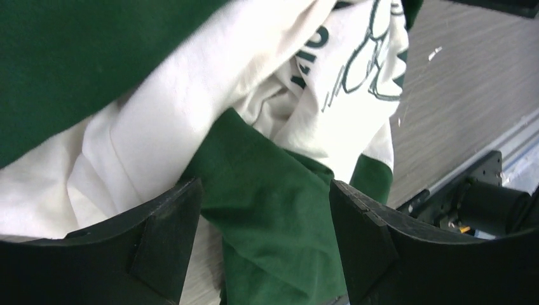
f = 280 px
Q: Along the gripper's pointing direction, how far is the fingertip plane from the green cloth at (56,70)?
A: That'd be 3.3 centimetres.
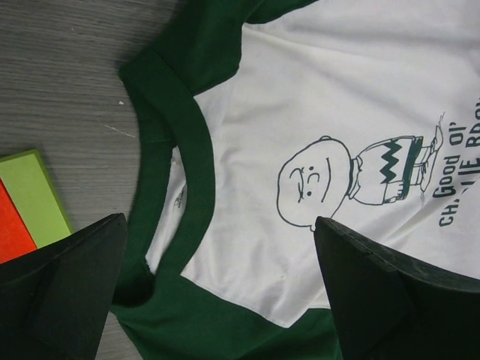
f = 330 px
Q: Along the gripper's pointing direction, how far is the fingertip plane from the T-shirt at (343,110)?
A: That'd be 16.4 centimetres.
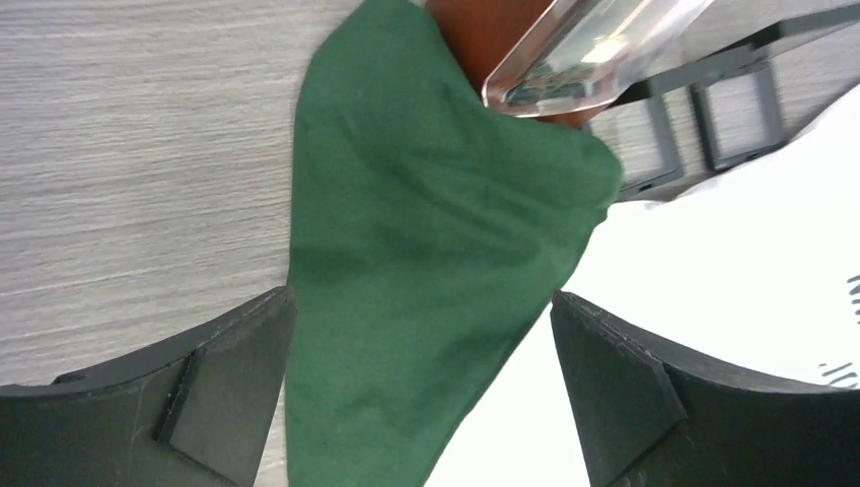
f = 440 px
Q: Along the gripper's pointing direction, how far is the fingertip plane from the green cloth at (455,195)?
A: That'd be 10.8 centimetres.
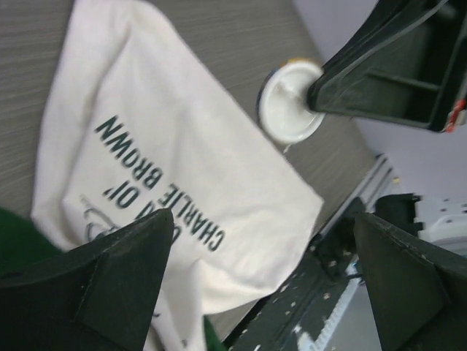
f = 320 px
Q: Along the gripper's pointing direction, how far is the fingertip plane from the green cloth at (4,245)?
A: That'd be 4.0 centimetres.
